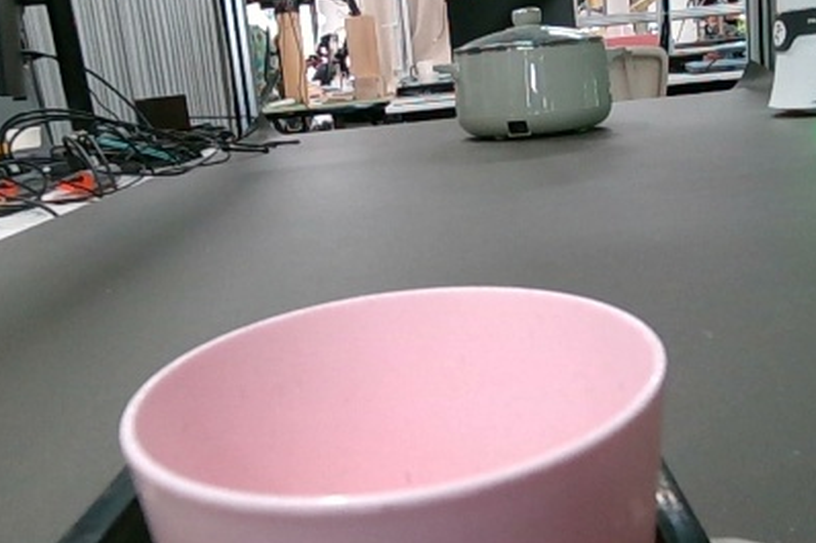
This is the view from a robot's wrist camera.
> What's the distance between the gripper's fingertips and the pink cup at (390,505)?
About 3.1 inches.
